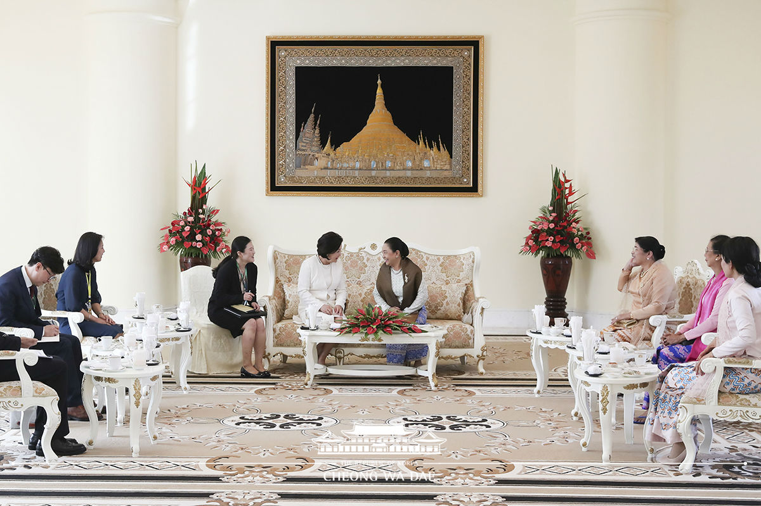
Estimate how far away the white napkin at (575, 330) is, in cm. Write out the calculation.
Endpoints: (575, 315), (575, 346)
Actual size: about 22.9 cm
Size in pixels = 346 - 315 = 31 px
Focal length: about 750 px
Depth = focal length * actual size / size in pixels = 750 * 22.9 / 31 = 554.0 cm
